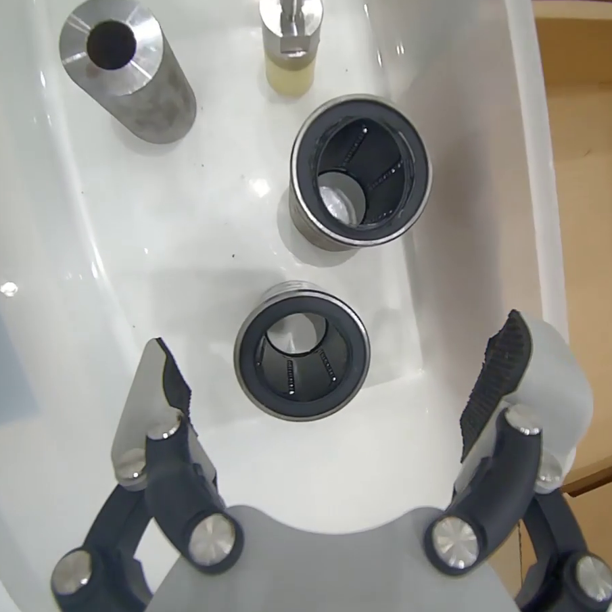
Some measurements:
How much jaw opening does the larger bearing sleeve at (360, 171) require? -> The larger bearing sleeve at (360, 171): about 50 mm.
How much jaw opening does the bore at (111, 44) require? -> The bore at (111, 44): about 18 mm.
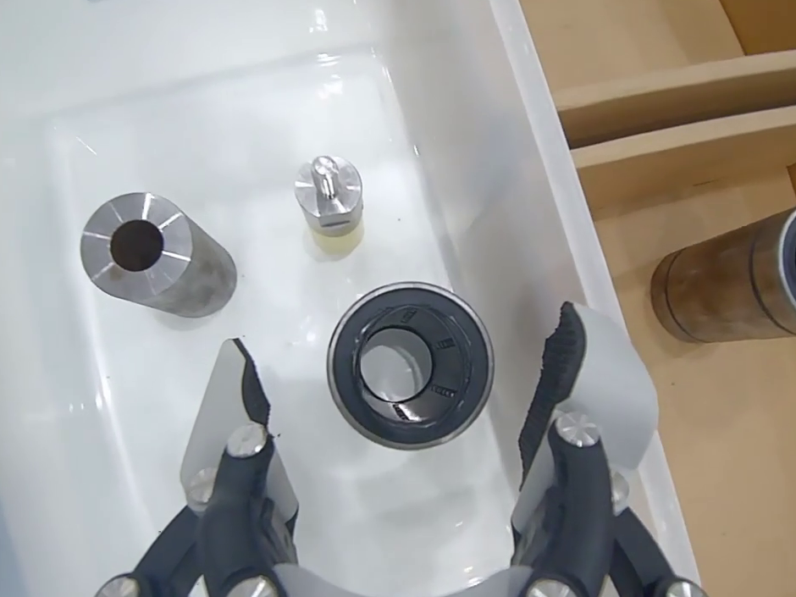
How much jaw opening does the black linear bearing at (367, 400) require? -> The black linear bearing at (367, 400): about 50 mm.
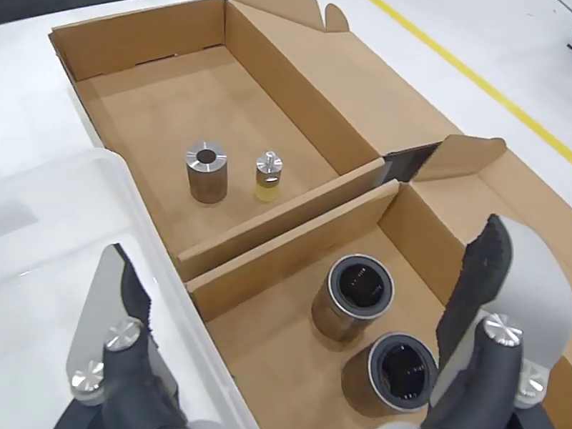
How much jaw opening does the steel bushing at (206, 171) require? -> The steel bushing at (206, 171): about 35 mm.
